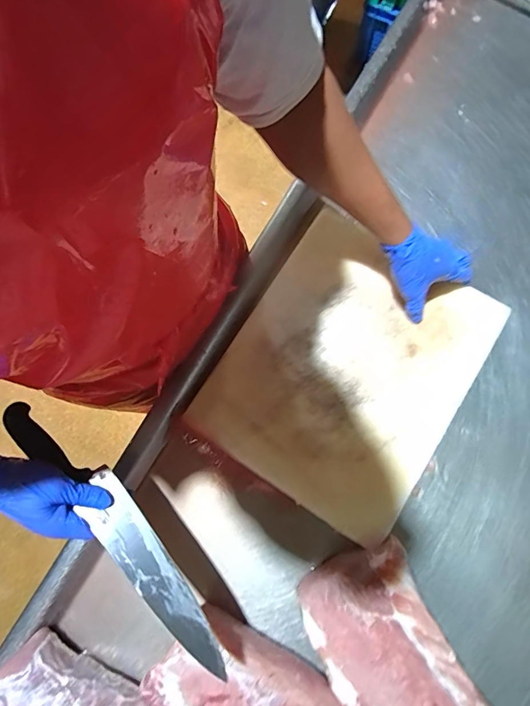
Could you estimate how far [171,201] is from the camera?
0.734 ft

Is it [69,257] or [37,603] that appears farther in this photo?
[37,603]

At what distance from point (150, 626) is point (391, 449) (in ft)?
1.295

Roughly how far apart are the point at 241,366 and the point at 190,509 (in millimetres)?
208

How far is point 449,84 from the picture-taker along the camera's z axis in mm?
676

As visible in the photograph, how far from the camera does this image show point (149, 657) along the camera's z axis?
522 mm

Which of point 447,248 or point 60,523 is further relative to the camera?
point 447,248

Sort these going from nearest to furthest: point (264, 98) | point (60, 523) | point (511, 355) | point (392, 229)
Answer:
point (264, 98) < point (60, 523) < point (392, 229) < point (511, 355)

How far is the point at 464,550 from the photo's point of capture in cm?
54.0

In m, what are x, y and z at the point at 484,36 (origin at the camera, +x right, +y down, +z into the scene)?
(0.383, -0.552, 0.694)

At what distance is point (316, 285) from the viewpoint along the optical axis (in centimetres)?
58.6

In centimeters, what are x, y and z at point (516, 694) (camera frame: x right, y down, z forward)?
(31.0, 42.0, 52.4)

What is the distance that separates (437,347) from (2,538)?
5.080 feet

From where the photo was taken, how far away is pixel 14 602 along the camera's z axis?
134.8 centimetres

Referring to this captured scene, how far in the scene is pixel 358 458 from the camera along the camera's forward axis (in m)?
0.540

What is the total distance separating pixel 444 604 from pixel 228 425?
35.4 centimetres

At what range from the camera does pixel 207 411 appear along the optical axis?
55.8 centimetres

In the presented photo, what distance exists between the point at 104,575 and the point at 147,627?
8.9 centimetres

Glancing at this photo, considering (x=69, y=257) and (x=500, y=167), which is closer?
(x=69, y=257)

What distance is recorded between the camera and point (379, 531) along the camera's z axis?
1.709 ft

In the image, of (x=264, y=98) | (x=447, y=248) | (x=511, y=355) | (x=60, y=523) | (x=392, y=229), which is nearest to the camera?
(x=264, y=98)

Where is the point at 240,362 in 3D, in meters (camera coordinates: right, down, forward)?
(-0.035, 0.013, 0.570)

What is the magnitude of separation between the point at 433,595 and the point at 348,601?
0.412 ft
